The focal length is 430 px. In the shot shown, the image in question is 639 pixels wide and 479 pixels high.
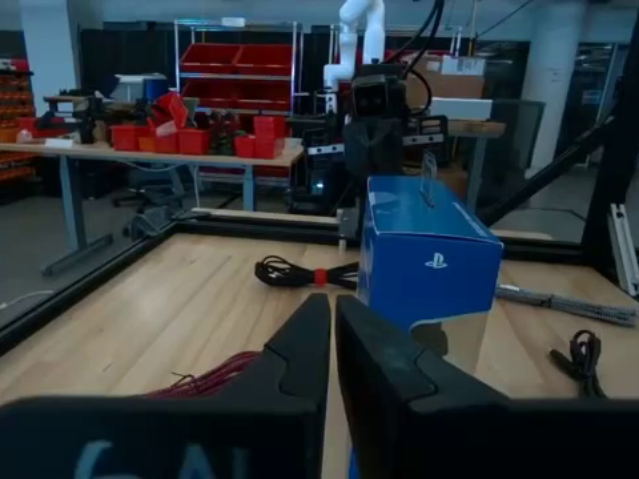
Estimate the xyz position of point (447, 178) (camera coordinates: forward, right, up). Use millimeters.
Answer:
(2369, 691, 327)

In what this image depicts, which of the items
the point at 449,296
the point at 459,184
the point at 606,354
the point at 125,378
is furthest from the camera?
the point at 459,184

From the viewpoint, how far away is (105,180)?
4.539m

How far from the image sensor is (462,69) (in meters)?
2.587

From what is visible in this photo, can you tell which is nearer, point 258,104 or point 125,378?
point 125,378

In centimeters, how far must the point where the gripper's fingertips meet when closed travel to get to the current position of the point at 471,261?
14.1

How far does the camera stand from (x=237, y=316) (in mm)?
517

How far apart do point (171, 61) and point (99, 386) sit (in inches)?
206.89

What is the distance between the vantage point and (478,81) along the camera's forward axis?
8.439 feet

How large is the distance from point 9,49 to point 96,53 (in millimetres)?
938

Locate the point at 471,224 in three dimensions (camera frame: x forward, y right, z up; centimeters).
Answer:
(25.1, 8.7, 0.9)

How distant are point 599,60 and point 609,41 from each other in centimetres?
20.0

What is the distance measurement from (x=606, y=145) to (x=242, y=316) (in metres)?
0.624

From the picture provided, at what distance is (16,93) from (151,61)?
4.771ft

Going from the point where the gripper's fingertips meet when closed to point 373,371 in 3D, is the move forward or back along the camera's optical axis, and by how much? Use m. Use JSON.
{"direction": "back", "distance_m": 0.036}

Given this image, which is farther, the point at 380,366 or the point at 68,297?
the point at 68,297

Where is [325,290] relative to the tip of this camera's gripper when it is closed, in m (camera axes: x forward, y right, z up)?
(0.487, 0.003, -0.051)

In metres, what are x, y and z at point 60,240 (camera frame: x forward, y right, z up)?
(3.362, -2.090, -0.006)

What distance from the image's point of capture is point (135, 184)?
142.21 inches

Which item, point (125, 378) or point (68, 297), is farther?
point (68, 297)

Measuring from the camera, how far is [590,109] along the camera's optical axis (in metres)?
4.854

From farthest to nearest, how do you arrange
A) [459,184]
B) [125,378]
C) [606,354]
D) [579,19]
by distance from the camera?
[579,19], [459,184], [606,354], [125,378]

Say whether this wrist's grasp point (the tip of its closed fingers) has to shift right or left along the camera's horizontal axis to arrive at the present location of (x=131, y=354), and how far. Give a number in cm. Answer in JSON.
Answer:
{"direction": "left", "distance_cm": 19.6}

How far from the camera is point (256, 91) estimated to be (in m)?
4.765

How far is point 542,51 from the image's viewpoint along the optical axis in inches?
185.89

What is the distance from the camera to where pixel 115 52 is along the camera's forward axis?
4876 millimetres

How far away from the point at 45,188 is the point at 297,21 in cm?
338.4
